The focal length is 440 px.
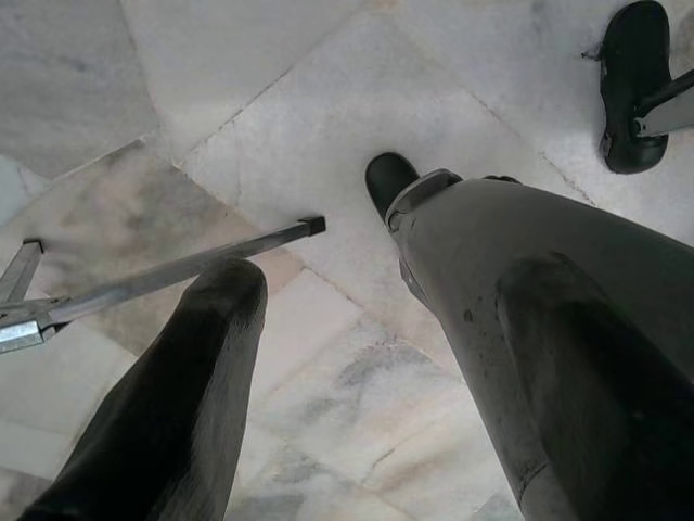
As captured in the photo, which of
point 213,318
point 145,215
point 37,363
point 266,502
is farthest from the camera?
point 266,502

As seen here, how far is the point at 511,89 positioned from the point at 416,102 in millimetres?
115

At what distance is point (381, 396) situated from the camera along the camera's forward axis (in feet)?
2.212

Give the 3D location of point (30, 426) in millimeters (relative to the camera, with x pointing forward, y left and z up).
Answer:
(723, 535, -279)

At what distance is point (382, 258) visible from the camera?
0.601 meters

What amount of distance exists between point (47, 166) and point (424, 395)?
62.8 centimetres

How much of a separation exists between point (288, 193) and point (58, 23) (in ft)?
1.107

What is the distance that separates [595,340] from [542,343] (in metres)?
0.011

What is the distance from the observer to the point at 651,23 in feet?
1.564

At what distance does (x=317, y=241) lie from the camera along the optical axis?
59.7 centimetres

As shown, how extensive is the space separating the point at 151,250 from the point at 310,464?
43.3cm

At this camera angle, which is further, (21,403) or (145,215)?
(21,403)

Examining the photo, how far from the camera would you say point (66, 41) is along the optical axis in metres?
0.519

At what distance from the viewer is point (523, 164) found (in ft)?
1.812

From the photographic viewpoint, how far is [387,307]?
0.624 metres

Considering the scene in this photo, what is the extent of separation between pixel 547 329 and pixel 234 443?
6.1 centimetres

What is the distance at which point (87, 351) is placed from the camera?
26.22 inches

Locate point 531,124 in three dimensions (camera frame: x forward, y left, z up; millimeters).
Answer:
(535, -230, 170)

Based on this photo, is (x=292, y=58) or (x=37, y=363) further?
(x=37, y=363)

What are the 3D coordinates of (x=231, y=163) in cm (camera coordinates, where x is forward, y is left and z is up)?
(56.6, 15.2, 12.8)

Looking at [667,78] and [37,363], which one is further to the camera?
[37,363]

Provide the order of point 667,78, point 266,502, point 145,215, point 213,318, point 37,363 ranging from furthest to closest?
point 266,502
point 37,363
point 145,215
point 667,78
point 213,318

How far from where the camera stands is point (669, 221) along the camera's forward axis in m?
0.565
